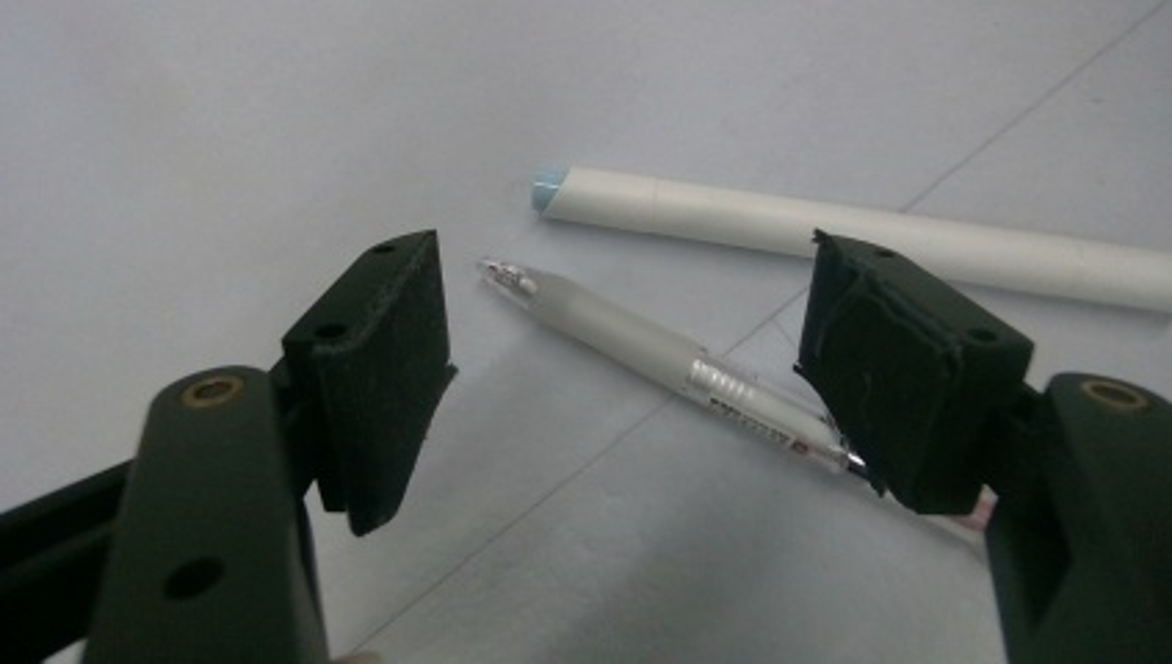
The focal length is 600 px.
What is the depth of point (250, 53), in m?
0.159
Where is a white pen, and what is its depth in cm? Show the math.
Pixel: (628, 338)
Opposite edges: (481, 260), (844, 449)
Size in the image = sqrt((844 - 481)^2 + (449 - 260)^2) = 409 px
True size: about 9.1 cm
Depth = focal length * true size / size in the image = 600 * 9.1 / 409 = 13.3 cm
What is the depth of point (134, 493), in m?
0.059
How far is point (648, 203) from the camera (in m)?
0.135
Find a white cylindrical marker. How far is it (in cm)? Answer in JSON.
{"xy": [1043, 264], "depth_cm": 12.7}
